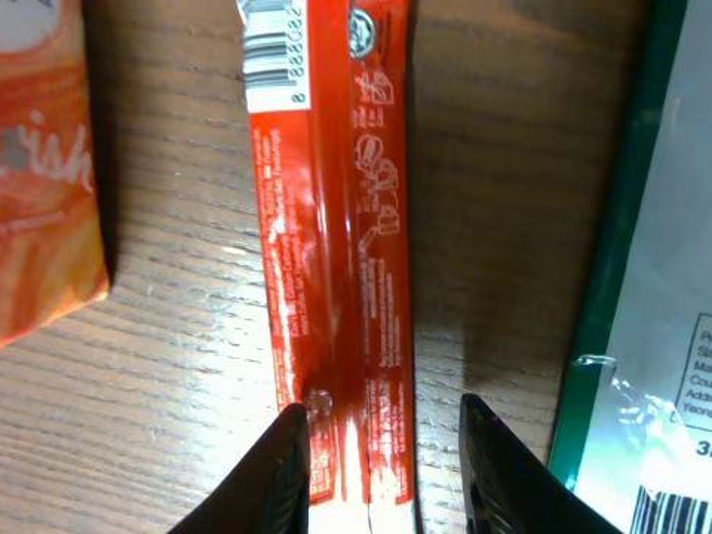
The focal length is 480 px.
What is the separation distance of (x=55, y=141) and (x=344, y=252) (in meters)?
0.057

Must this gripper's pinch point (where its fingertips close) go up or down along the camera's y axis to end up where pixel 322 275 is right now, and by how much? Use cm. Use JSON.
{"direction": "up", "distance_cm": 3.3}

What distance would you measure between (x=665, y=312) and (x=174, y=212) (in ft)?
0.334

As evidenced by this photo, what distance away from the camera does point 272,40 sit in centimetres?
8.1

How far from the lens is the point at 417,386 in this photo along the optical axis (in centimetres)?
10.7

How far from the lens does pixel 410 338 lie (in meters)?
0.101

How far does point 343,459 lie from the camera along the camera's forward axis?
0.104 m

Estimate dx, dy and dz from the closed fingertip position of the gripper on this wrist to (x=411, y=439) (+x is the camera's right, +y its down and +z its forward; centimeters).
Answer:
(0.9, 0.4, 1.1)

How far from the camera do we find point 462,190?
0.316ft

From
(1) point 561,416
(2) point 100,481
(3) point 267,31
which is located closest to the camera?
(3) point 267,31

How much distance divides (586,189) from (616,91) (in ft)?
0.061

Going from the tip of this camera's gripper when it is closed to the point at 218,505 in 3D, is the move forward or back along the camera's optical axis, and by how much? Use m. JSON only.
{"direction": "back", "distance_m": 0.034}

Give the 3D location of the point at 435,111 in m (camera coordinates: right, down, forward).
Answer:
(0.016, -0.030, 0.093)

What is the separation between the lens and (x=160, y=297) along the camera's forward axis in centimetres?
11.2

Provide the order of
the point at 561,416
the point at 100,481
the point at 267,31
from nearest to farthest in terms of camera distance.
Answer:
the point at 267,31
the point at 561,416
the point at 100,481

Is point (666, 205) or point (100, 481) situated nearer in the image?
point (666, 205)

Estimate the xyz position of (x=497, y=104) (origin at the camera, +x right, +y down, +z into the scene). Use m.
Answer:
(0.027, -0.031, 0.091)

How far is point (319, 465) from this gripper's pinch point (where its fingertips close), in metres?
0.017

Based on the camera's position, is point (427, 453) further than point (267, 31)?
Yes

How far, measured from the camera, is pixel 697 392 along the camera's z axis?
3.51 inches

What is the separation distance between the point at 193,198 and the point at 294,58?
0.129 feet

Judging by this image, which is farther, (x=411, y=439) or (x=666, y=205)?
(x=411, y=439)

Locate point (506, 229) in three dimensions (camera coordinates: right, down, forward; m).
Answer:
(0.031, -0.008, 0.097)

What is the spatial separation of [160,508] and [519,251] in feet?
0.362

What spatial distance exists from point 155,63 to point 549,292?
3.68 inches

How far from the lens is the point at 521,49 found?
88 mm

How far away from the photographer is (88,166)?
0.325ft
